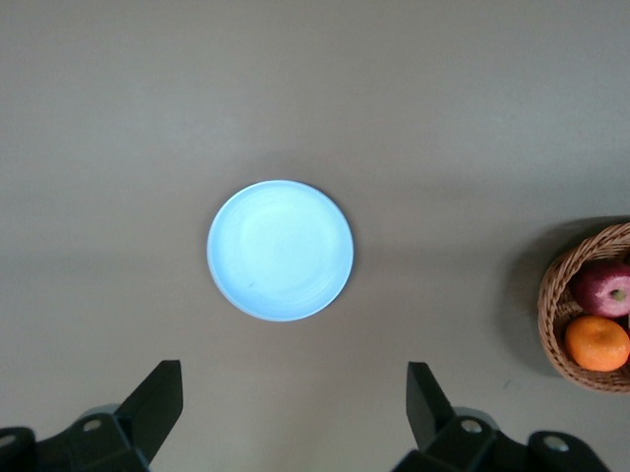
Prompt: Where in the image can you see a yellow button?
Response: Not in frame

